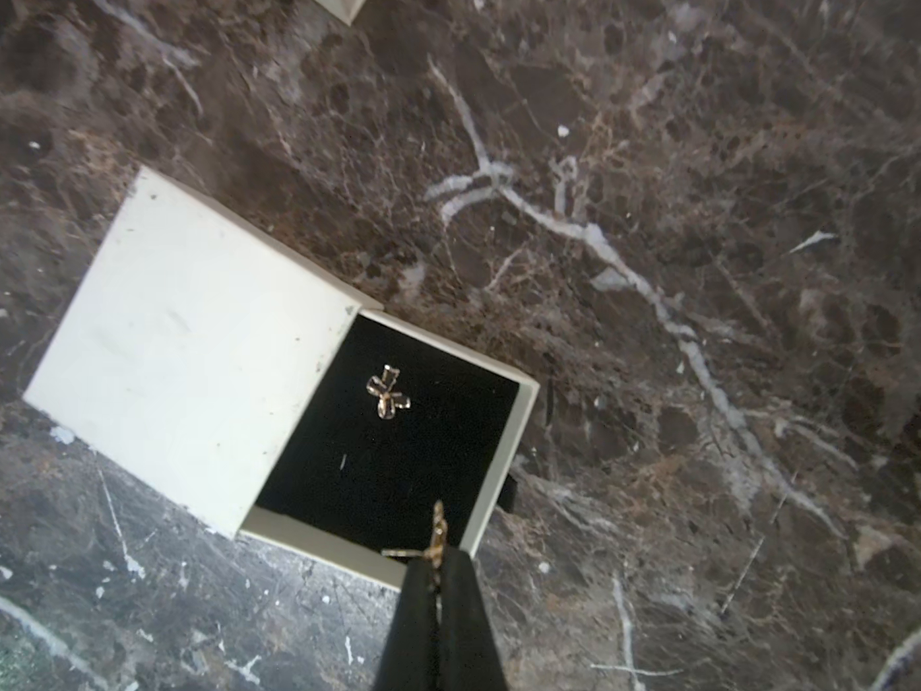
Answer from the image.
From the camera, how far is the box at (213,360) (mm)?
135 millimeters
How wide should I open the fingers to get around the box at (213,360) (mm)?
81 millimeters
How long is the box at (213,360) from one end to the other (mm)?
148 millimeters
